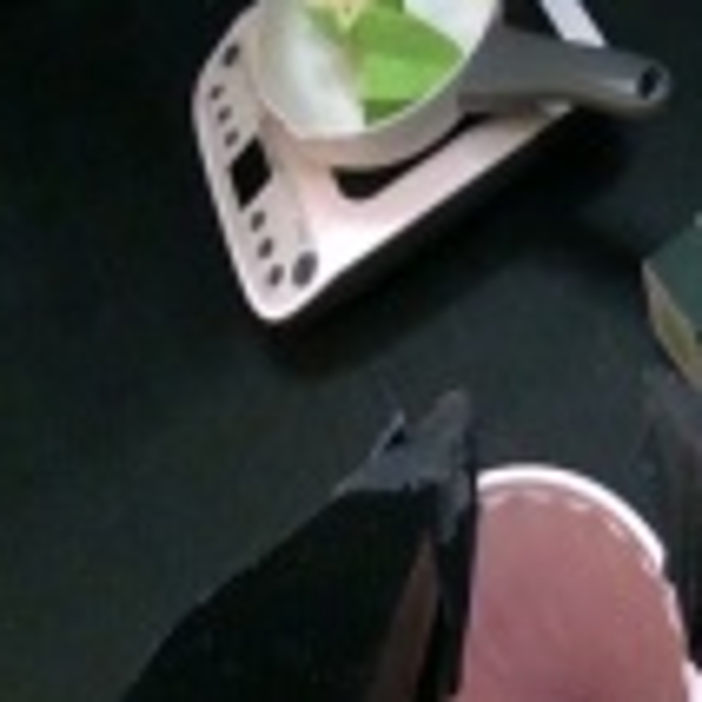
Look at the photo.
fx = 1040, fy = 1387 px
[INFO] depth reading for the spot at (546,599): 28.8 cm
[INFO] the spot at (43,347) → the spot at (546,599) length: 29.3 cm
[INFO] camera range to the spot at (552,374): 38.5 cm
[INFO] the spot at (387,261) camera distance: 41.9 cm
